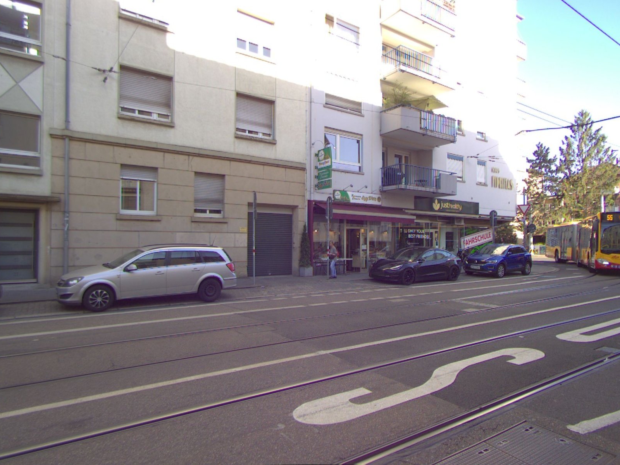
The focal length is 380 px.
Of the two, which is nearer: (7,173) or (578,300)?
(578,300)

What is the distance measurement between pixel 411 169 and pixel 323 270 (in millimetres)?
8871

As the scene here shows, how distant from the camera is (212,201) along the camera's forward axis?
48.7 ft

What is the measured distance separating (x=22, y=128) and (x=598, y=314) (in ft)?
60.2

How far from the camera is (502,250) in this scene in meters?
18.6

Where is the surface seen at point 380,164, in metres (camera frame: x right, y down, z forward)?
(4.02, -3.75, 21.71)

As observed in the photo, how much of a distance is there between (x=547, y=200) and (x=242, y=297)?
71.6m

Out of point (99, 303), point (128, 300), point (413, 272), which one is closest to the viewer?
point (99, 303)

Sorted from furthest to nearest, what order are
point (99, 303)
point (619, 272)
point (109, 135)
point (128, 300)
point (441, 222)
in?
point (441, 222) → point (619, 272) → point (109, 135) → point (128, 300) → point (99, 303)

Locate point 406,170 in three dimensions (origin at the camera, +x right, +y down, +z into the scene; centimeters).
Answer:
(568, -352, 2244)

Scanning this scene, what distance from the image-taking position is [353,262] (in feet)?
65.9

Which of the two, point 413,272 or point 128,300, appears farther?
point 413,272

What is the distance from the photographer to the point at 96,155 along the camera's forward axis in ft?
41.0

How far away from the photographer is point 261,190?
15.8 m

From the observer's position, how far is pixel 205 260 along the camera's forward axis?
34.8 ft

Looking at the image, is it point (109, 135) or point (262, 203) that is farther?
point (262, 203)

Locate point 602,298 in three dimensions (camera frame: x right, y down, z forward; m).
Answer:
(7.59, 1.66, 9.77)

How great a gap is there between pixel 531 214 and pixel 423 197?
46.0 metres

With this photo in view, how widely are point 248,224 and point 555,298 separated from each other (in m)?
10.9

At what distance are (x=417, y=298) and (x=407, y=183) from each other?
970cm

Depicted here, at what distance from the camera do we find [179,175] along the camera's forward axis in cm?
1395

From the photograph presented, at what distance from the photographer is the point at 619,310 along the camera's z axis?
8093mm

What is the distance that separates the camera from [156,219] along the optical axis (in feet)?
44.4
